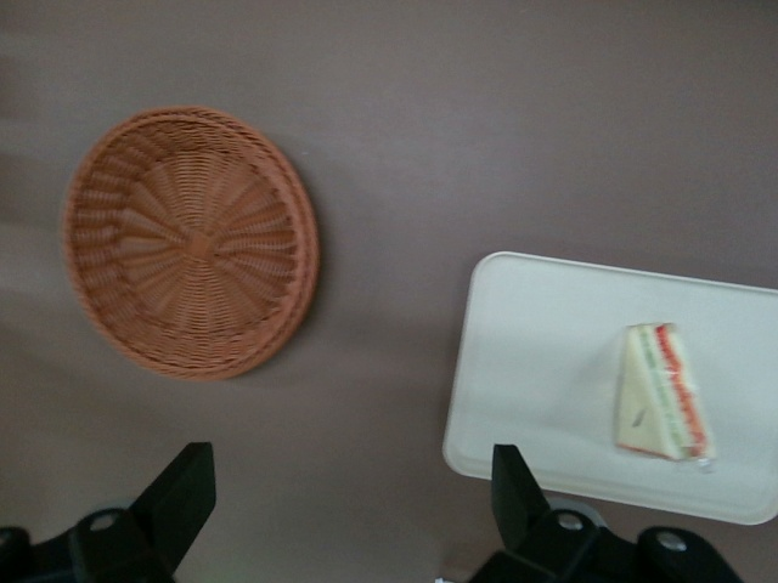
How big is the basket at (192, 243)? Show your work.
Real span ≈ 29.1 cm
Edges: (185, 107), (197, 380)
Apparent span = √((197 − 185)² + (380 − 107)²) = 273 px
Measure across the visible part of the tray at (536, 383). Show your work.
Real span ≈ 26.6 cm
Edges: (607, 499), (640, 272)
Apparent span = √((640 − 607)² + (499 − 272)²) = 229 px
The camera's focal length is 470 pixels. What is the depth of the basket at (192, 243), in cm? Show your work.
Distance from the camera = focal length × real span ÷ apparent span = 470 × 29.1 ÷ 273 = 50.1 cm
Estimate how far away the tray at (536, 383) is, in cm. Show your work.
Distance from the camera = focal length × real span ÷ apparent span = 470 × 26.6 ÷ 229 = 54.6 cm
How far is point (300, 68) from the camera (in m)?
0.517
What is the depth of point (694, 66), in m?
0.476
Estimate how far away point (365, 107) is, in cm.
51.5
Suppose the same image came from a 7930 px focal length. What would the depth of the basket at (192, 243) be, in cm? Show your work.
Distance from the camera = focal length × real span ÷ apparent span = 7930 × 29.1 ÷ 273 = 845.3 cm
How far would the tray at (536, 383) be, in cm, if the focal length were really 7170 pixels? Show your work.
Distance from the camera = focal length × real span ÷ apparent span = 7170 × 26.6 ÷ 229 = 832.8 cm
